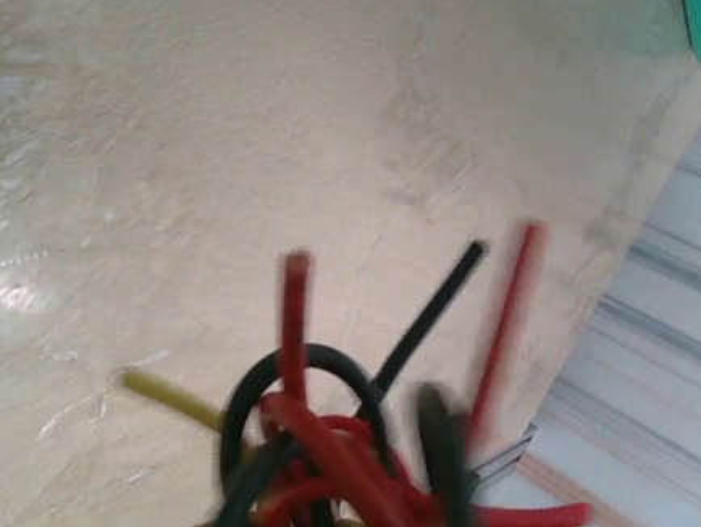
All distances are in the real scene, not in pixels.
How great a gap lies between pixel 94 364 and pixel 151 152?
0.189 ft

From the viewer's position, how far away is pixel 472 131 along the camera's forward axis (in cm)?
26.9

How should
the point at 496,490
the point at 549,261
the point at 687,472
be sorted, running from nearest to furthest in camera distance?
the point at 549,261 → the point at 687,472 → the point at 496,490

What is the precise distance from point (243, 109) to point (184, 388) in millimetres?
89

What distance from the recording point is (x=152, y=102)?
142 millimetres

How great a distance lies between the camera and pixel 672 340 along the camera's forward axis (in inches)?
28.25

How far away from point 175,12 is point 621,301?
0.718 metres

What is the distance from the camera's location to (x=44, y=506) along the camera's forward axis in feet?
0.563

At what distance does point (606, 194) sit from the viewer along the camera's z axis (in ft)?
1.626

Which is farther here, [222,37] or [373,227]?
[373,227]

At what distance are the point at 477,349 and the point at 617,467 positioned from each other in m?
0.436

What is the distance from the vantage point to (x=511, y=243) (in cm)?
37.3

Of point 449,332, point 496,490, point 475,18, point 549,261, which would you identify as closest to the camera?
point 475,18

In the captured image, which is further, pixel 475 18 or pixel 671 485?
pixel 671 485

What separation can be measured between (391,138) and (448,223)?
0.081 metres

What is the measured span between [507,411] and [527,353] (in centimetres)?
8.2

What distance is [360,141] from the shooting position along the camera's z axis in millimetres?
210

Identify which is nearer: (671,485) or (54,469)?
(54,469)

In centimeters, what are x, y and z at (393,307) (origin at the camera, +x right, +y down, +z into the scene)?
(2.0, 2.1, 28.9)

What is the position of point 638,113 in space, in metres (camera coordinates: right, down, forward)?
(0.209, -0.108, 0.459)

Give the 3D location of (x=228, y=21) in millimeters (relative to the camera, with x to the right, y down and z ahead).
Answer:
(-28, -55, 148)

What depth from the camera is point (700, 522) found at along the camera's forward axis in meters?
0.689

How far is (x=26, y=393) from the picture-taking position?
0.150 meters
